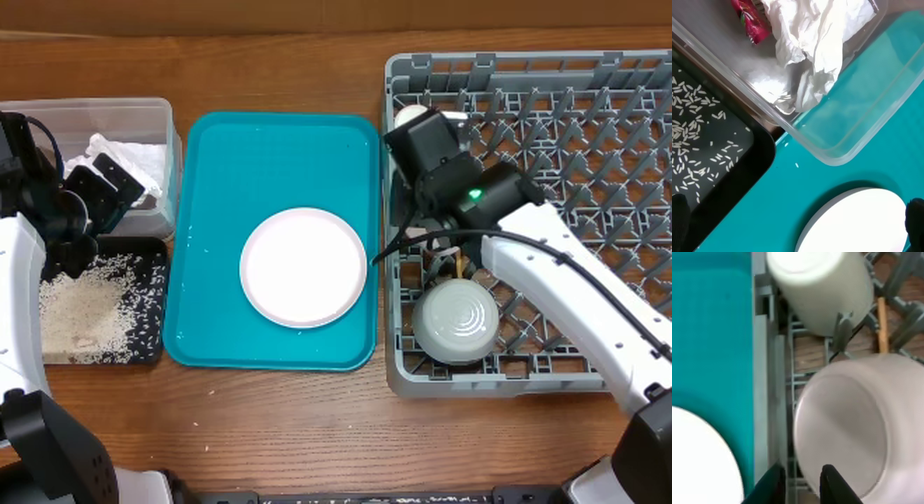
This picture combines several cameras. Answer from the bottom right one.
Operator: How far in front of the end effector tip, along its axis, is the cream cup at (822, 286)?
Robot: 100 millimetres.
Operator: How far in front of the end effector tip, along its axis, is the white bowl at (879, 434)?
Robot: 38 millimetres.
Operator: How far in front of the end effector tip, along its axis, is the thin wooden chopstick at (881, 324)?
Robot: 160 millimetres.
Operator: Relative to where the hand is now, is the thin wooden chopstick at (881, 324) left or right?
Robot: Right.
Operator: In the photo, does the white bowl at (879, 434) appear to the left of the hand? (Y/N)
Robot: N.
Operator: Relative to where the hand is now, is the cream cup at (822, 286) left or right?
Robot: Right.
